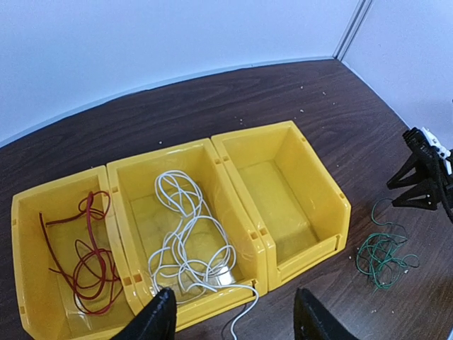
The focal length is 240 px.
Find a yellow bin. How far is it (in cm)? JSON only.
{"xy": [298, 208], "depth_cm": 32.9}
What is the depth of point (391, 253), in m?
0.32
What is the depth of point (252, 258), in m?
0.22
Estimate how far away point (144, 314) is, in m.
0.07
